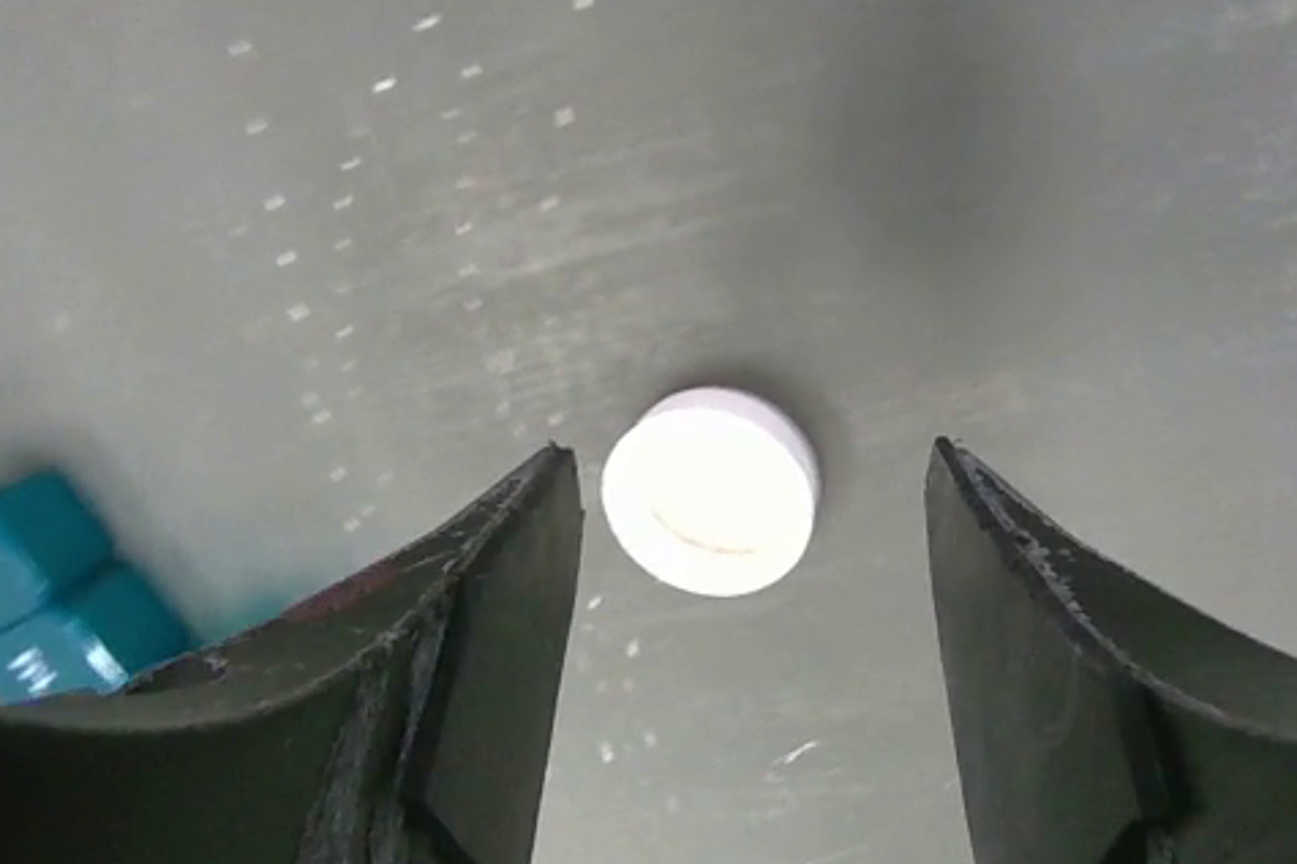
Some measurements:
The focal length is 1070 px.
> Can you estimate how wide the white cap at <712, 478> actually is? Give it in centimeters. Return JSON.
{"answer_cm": 4.0}
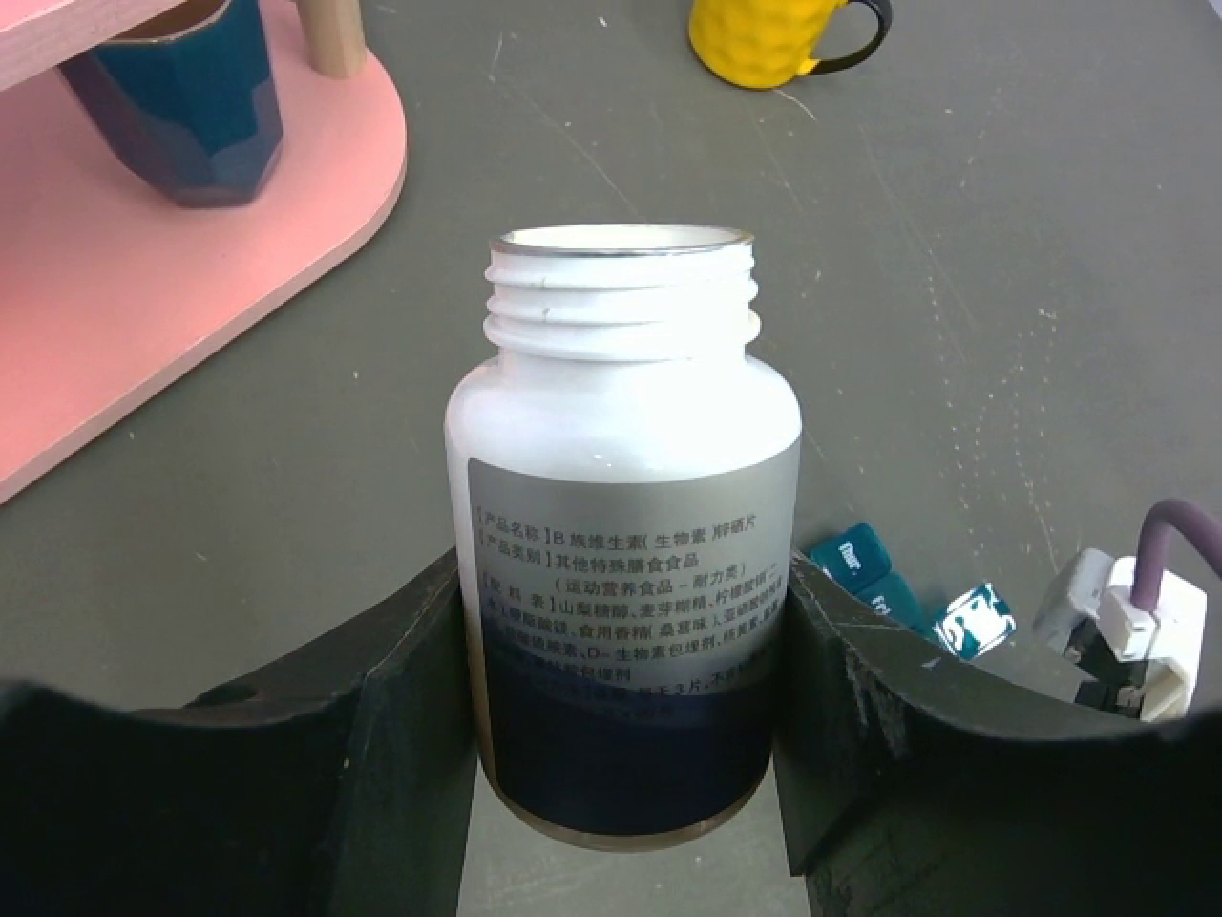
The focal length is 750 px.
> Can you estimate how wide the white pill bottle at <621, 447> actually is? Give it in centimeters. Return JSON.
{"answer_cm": 4.7}
